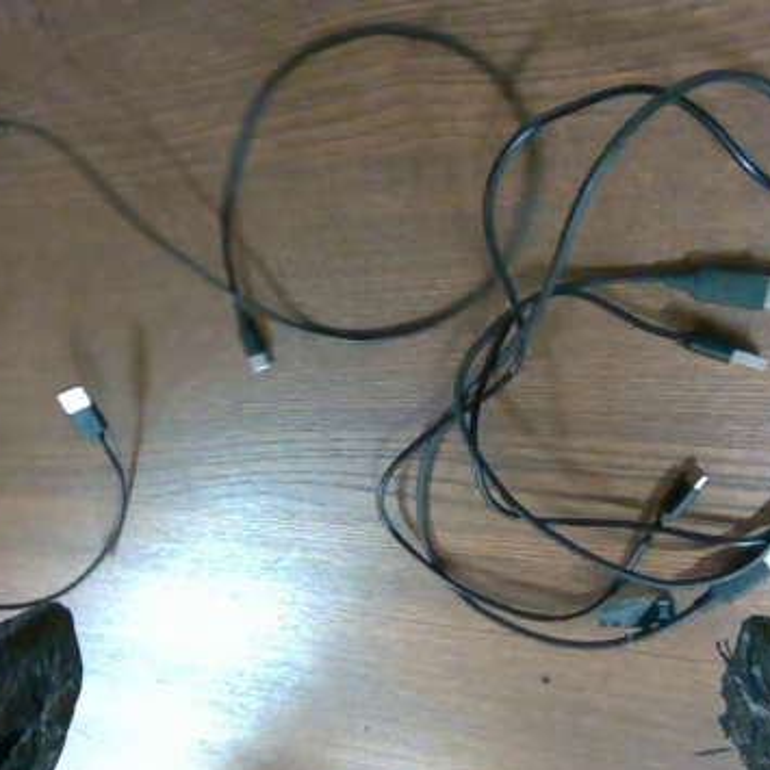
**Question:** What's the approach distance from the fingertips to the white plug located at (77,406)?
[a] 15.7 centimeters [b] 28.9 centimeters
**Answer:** b

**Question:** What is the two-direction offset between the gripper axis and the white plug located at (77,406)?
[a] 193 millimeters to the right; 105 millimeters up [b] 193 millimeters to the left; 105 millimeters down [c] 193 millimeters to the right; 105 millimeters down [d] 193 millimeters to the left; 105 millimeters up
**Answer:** b

